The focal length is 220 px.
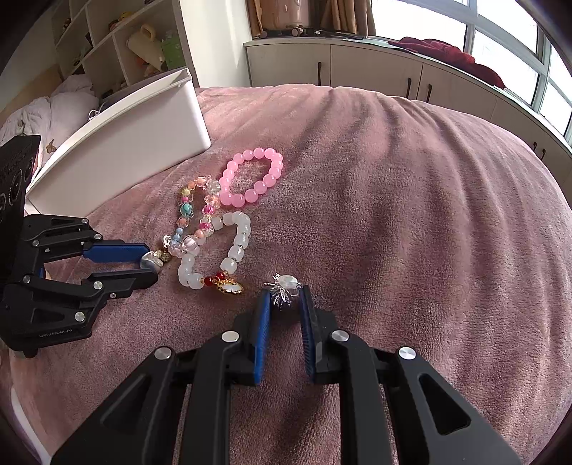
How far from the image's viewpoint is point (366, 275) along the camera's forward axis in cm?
12.3

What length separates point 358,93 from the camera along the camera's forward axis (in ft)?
1.019

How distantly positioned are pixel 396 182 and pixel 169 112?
0.775 ft

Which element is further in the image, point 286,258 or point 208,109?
point 208,109

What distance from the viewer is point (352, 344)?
0.074m

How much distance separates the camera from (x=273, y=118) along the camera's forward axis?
0.865 feet

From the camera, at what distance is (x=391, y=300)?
0.111 m

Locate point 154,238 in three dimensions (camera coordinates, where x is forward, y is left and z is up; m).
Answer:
(0.170, 0.116, -0.001)

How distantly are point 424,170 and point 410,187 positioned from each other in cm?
3.2

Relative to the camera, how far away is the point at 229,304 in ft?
0.425

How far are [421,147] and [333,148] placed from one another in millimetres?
97

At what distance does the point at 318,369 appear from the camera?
67 mm

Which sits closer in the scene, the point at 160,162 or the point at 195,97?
the point at 195,97

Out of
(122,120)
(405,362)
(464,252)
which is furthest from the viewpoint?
(122,120)

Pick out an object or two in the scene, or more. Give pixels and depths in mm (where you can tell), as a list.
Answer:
- sparkly ring (284, 290)
- pink blanket (410, 200): 146 mm

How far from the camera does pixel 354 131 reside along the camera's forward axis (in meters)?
0.217

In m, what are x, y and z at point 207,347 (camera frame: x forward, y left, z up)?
(0.072, 0.029, -0.041)

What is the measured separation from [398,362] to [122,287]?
162 millimetres
